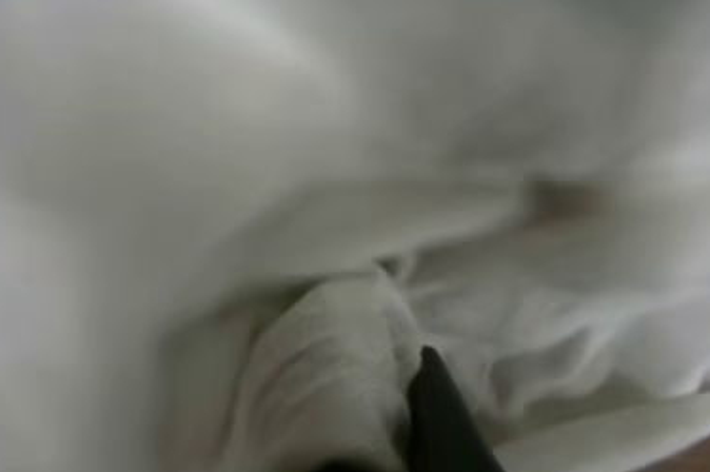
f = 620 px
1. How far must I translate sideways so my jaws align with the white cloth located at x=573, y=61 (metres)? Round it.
0.03 right
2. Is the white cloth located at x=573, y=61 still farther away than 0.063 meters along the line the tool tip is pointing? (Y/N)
N.
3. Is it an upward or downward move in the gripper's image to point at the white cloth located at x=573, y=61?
up
